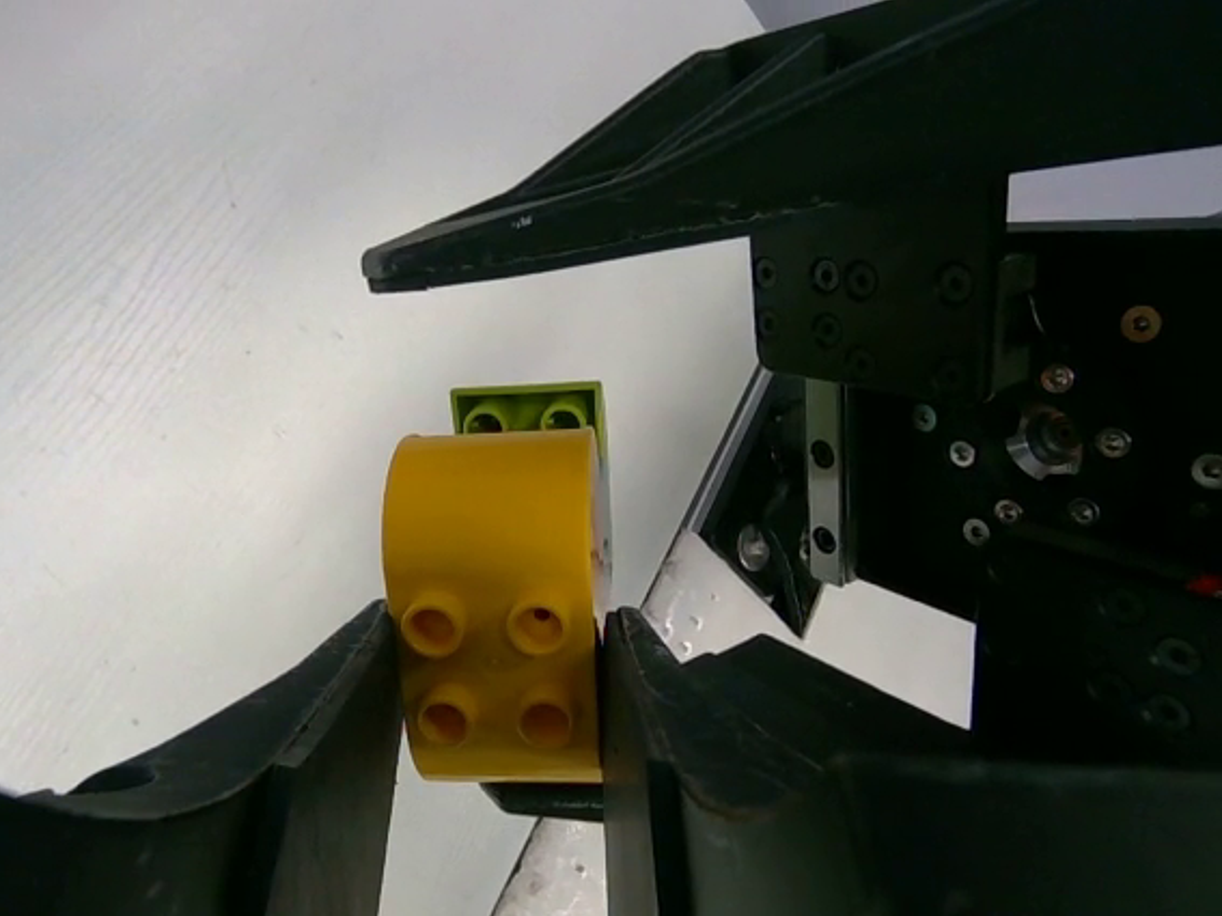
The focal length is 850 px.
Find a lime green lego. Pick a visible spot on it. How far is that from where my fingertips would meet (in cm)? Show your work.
Where the fingertips would meet: at (494, 624), depth ≈ 14.9 cm
Lime green lego: at (557, 406), depth ≈ 16.8 cm
Ahead = object depth − fingertip depth = 16.8 − 14.9 = 1.9 cm
Right of the fingertips ≈ 1.2 cm
Down from the fingertips ≈ -4.1 cm
Distance = √(ahead² + right² + down²) = √(1.9² + 1.2² + (-4.1)²) = 4.7 cm
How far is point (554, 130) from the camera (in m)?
0.46
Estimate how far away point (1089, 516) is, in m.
0.14
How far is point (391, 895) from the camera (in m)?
0.38
